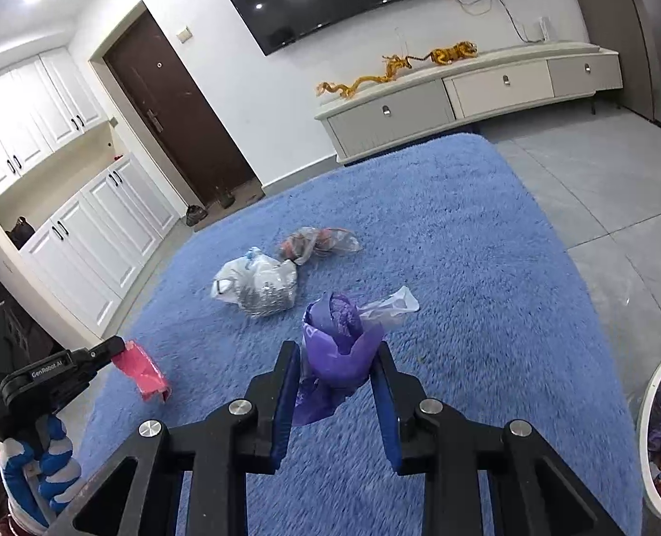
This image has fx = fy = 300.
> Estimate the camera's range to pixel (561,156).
94.2 centimeters.
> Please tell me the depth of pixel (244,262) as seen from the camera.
28.8 centimeters.
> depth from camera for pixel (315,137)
168.0 centimeters.
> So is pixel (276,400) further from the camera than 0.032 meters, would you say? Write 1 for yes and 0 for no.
1
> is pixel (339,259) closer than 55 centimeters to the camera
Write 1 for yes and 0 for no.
1
